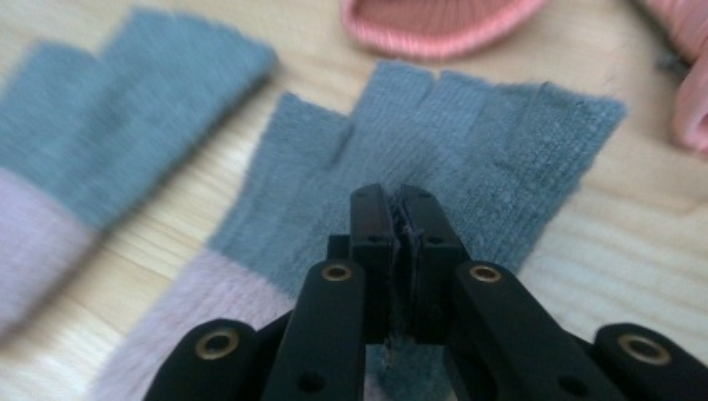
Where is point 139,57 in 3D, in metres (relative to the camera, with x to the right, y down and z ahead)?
(-0.099, -0.066, 0.167)

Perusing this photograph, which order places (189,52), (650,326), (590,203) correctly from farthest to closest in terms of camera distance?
(189,52) → (590,203) → (650,326)

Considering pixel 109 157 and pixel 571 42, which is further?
pixel 571 42

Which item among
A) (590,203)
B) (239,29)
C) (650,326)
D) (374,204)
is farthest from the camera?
(239,29)

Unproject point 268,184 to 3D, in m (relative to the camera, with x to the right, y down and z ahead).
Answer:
(-0.029, -0.005, 0.125)

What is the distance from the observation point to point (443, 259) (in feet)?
0.23

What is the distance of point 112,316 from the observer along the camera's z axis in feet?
0.41

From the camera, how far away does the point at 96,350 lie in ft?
0.39

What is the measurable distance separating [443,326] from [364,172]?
55 millimetres

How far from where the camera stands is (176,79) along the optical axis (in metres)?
0.16

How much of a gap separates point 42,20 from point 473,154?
23.7 cm

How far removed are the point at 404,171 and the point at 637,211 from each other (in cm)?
9.4

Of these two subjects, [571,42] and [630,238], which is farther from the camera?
[571,42]

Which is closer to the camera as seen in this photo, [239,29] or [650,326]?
[650,326]

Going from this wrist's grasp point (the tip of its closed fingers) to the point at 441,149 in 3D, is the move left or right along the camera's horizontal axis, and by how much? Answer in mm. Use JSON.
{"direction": "right", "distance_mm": 19}

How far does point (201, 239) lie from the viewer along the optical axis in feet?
0.45

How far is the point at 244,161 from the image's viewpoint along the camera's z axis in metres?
0.15

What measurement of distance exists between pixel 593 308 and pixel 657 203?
5.2 cm

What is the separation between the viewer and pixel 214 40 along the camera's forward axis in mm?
166

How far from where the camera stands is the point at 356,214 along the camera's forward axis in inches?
3.31

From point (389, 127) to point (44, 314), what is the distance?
0.14 metres

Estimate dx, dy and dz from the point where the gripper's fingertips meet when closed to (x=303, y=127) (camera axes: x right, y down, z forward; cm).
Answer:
(-2.7, -3.3, 1.9)

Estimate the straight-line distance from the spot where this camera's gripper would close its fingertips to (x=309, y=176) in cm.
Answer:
2.7

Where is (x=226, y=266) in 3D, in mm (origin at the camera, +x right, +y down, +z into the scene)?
(-40, 21, 115)

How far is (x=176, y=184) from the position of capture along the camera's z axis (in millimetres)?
147

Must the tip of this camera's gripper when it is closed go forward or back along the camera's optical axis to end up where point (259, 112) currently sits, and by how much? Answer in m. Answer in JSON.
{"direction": "forward", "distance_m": 0.050}
